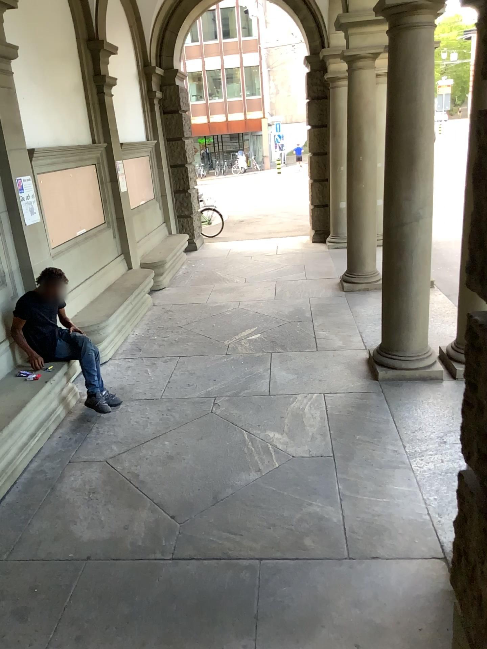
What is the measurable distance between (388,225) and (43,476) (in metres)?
3.50

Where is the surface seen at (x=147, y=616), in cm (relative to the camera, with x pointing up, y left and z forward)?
(-147, 47, 265)

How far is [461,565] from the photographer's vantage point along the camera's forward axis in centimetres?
162

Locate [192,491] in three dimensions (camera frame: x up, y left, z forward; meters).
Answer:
(-1.15, 0.33, 3.56)

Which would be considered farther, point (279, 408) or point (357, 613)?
point (279, 408)

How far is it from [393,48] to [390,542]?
12.0 feet

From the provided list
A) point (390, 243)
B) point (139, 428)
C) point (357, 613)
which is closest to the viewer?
point (357, 613)

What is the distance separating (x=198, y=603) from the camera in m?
2.69

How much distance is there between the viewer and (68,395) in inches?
188

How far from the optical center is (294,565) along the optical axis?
9.47 ft

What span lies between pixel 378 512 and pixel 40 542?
2.02 metres

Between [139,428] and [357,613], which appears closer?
[357,613]

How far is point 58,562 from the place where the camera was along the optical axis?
9.94ft

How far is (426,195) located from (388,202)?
0.42m

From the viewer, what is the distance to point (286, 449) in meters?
3.97

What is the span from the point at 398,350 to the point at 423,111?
2.06 meters

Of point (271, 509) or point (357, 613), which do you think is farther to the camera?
point (271, 509)

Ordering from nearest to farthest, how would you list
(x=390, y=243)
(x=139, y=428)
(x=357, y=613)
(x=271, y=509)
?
1. (x=357, y=613)
2. (x=271, y=509)
3. (x=139, y=428)
4. (x=390, y=243)

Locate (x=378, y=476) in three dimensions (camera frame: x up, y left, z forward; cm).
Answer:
(-105, -90, 356)

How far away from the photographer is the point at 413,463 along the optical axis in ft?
12.0

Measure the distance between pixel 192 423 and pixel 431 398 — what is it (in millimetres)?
2021

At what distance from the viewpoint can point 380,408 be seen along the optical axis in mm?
4434

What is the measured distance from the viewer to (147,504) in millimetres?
3461
